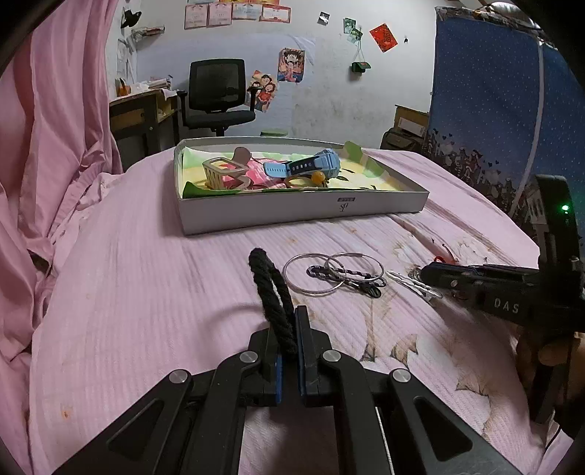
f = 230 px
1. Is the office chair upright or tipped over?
upright
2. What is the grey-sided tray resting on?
the pale pink table
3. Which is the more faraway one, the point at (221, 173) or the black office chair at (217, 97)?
Ranking the point at (221, 173) and the black office chair at (217, 97) by depth, the farther comes out as the black office chair.
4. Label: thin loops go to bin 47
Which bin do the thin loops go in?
bin 47
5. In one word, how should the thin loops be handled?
gently
